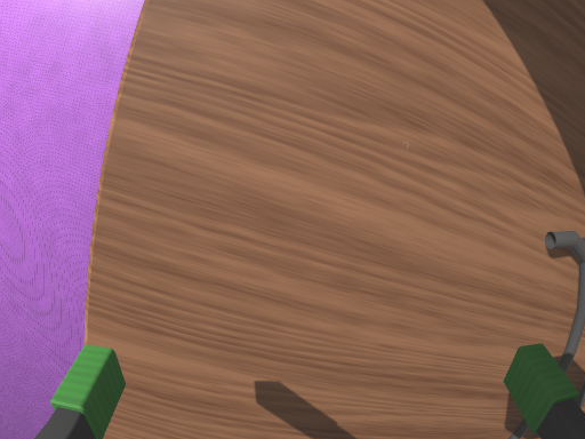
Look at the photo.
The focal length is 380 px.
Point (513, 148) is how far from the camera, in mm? 106 mm or so.
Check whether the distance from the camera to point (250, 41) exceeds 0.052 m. yes
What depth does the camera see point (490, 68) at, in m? Around 0.096 m.
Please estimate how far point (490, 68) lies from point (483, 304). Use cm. About 8.6 cm apart.
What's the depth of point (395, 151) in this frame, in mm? Estimated at 104 mm.
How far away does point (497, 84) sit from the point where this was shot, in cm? Somewhere near 9.8 cm.
